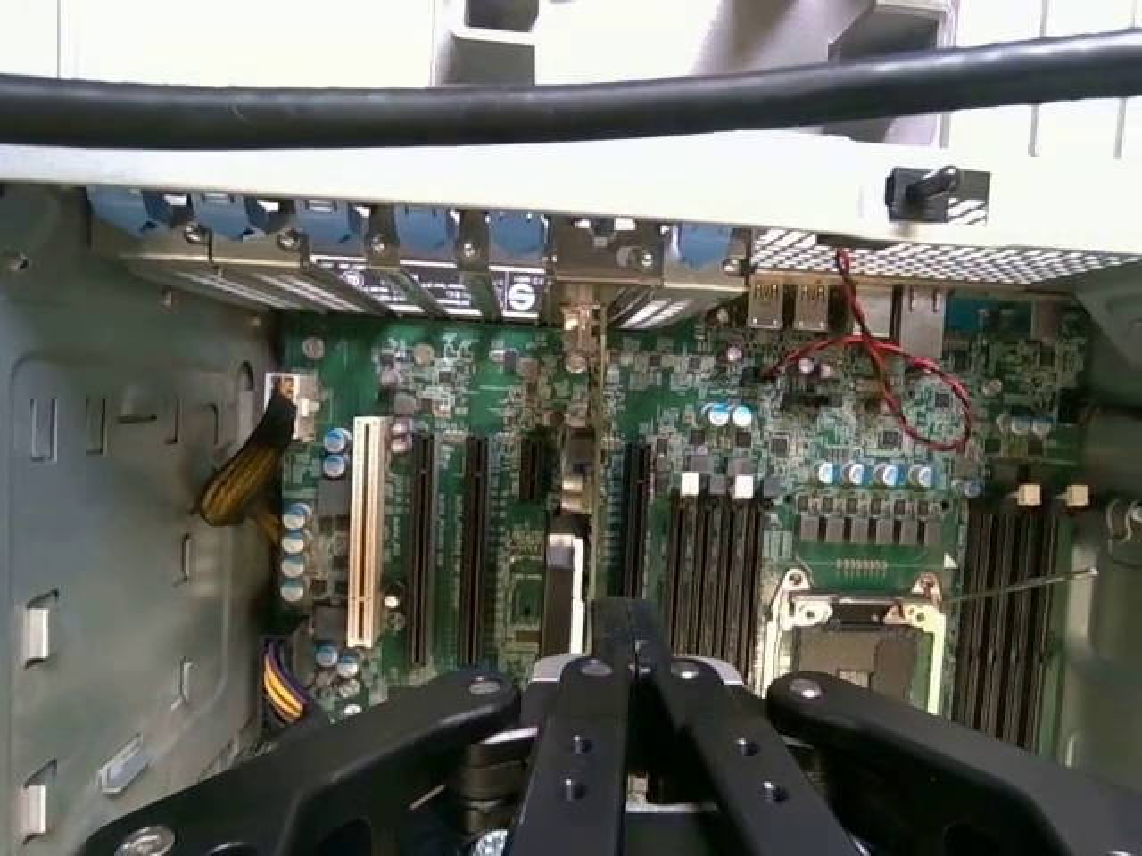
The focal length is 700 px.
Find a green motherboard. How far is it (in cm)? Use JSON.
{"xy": [798, 535], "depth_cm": 27.9}
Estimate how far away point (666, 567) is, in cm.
27.9
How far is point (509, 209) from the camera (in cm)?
12.1
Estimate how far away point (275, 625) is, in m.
0.261
